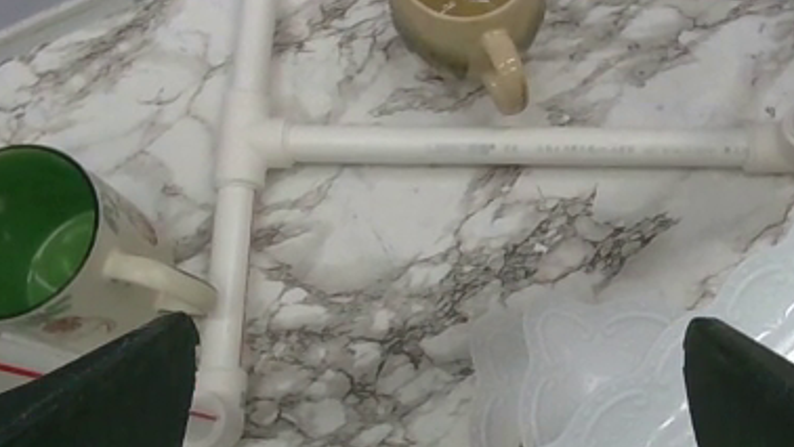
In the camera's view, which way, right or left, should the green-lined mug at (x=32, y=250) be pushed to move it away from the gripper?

left

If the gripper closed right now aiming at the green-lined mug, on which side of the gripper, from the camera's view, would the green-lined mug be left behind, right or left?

left

